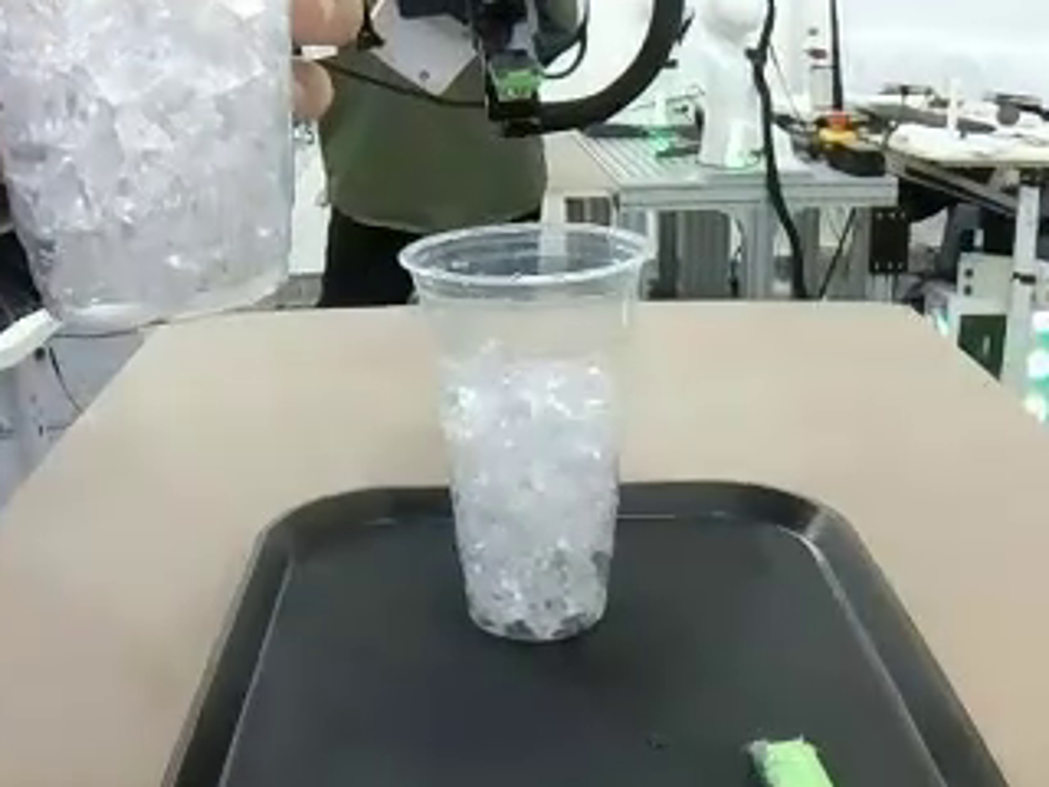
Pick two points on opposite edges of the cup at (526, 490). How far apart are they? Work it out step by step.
Real span ≈ 16.1 cm
Edge pixels: (526, 227), (526, 641)
Span in the image = 641 - 227 = 414 px
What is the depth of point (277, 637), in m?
0.472
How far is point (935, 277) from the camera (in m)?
2.524
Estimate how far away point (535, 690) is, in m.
0.425
